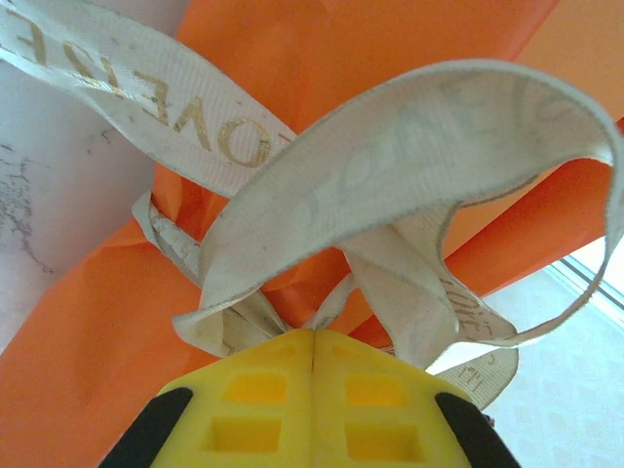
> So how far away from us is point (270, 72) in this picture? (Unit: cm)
7.7
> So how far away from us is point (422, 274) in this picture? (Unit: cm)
9.0
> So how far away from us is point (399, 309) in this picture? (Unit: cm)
9.5
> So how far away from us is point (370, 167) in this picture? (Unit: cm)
7.1
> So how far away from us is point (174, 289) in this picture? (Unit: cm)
10.0
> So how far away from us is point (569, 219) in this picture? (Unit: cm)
13.1
